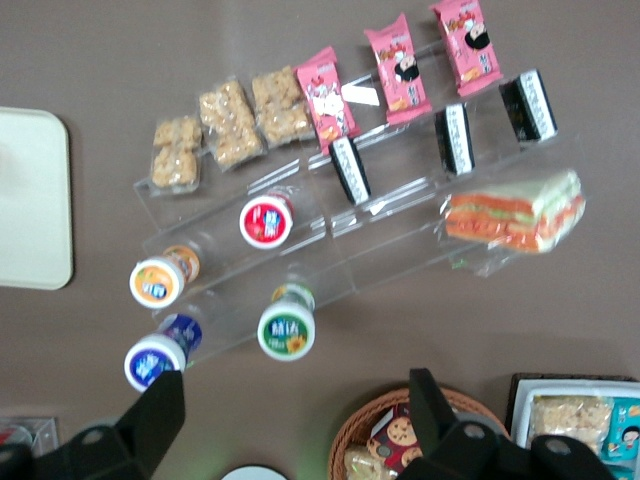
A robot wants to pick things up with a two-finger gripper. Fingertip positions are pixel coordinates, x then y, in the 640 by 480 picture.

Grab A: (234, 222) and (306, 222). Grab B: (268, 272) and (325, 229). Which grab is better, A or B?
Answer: A

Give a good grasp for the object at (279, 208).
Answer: [[246, 193], [292, 243]]

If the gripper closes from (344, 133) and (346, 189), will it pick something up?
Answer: No

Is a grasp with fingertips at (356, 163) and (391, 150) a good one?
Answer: No

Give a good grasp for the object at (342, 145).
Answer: [[329, 179], [369, 162]]

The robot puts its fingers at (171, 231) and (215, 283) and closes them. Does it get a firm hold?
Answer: No

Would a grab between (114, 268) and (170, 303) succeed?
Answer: No

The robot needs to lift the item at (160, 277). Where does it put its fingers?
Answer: [[145, 249], [185, 302]]

